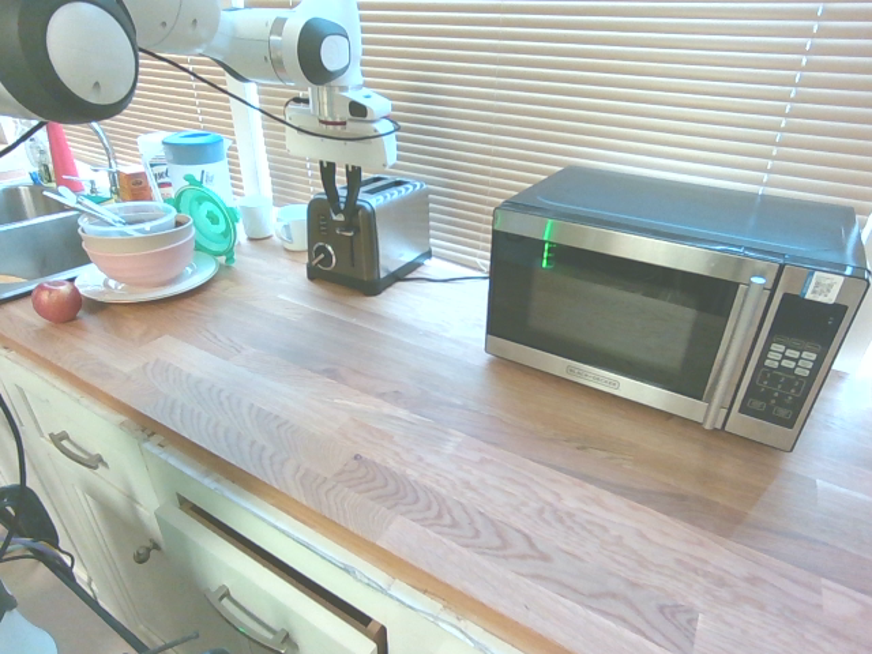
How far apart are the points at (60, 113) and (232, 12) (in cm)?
41.5
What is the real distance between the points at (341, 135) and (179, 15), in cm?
37.4
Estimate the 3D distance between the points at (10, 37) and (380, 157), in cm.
54.2
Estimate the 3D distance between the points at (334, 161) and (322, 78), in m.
0.19
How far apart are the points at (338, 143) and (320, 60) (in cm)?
17.0
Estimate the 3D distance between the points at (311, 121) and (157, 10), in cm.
39.4
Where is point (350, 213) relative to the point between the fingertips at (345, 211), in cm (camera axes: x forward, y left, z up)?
-1.7, -1.2, -0.6
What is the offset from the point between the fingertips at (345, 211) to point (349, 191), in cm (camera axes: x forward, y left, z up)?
-3.8, -1.3, 2.7
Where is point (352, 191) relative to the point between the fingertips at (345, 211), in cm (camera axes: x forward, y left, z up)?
-4.0, -1.8, 2.6
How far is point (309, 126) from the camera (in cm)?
89.1
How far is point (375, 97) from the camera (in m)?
0.84
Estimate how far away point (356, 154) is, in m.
0.88
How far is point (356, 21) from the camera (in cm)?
78.7
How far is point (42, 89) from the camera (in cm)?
38.2
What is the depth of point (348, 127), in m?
0.86
